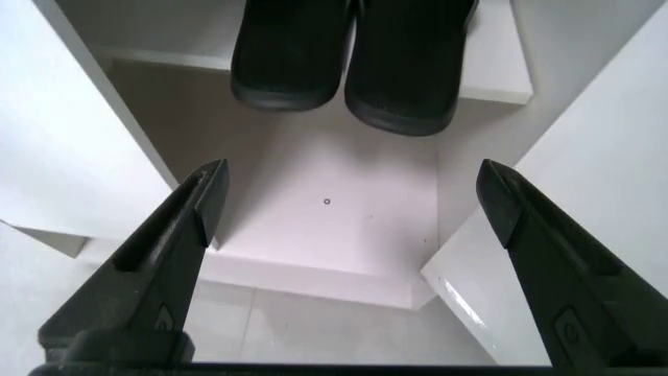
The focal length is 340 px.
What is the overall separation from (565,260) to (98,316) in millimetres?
102

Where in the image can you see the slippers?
[297,52]

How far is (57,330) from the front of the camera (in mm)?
63

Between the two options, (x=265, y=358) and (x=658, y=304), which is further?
(x=265, y=358)

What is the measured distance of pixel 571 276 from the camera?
0.258 ft

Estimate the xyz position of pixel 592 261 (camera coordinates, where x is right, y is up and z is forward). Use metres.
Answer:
(0.061, -0.017, 0.079)

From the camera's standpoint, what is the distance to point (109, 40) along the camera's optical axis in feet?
0.882

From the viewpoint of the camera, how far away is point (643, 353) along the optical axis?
0.062m

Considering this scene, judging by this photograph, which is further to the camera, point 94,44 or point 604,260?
point 94,44

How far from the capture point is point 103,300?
68mm

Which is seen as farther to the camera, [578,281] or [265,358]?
[265,358]

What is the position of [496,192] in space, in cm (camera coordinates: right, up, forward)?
(5.6, -0.2, 11.6)

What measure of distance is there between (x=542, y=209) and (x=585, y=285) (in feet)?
0.090

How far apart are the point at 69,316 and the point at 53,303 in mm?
515

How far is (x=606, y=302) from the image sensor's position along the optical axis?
70 millimetres

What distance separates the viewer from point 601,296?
7.1cm

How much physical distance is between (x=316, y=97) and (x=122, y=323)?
0.595ft

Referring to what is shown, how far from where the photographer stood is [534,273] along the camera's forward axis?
94 mm
